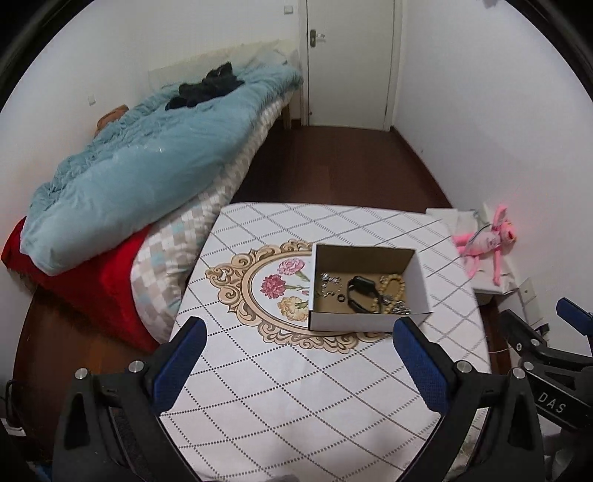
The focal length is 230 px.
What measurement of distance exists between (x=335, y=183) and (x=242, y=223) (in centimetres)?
102.3

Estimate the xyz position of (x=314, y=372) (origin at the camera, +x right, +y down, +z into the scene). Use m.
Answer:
(0.023, 0.177, 0.300)

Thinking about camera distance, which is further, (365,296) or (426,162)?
(426,162)

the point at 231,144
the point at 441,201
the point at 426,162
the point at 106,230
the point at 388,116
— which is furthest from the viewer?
the point at 388,116

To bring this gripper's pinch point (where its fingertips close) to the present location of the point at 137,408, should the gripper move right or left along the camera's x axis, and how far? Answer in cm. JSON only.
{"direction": "left", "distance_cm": 4.8}

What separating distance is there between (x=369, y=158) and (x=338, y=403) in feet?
5.664

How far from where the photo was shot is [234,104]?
790 mm

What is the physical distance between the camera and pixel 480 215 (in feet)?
2.595

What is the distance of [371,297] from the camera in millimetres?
375

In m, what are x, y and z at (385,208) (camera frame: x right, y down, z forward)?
(0.506, -0.250, 1.235)

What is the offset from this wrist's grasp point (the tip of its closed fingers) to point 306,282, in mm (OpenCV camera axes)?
(15, 20, 271)

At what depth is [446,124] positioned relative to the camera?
3.419ft

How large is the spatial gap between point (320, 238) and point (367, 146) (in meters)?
1.684

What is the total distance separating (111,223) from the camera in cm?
34.0

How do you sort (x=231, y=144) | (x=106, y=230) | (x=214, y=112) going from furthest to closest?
(x=214, y=112) → (x=231, y=144) → (x=106, y=230)

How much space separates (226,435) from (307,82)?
7.895 feet

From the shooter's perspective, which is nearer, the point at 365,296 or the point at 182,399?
the point at 182,399

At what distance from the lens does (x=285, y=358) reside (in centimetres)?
31.5

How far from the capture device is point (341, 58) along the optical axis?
1.498 m

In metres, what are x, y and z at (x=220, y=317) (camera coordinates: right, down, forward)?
(-0.132, 0.112, 0.358)

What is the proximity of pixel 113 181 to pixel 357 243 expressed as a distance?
54.6 cm

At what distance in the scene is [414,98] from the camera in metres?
1.392

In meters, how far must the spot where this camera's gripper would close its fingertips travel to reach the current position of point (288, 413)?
0.232

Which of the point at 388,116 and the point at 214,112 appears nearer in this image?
the point at 214,112

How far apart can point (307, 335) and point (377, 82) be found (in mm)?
2315

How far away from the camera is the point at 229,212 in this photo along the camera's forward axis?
53.0 centimetres

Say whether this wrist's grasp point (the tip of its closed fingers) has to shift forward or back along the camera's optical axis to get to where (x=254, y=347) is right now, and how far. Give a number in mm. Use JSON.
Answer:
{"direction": "forward", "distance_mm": 195}
